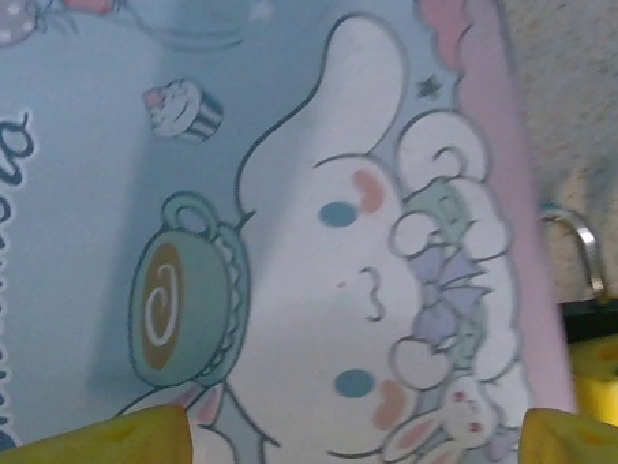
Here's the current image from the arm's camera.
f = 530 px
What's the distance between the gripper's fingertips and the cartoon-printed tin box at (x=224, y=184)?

Approx. 0.056 m.

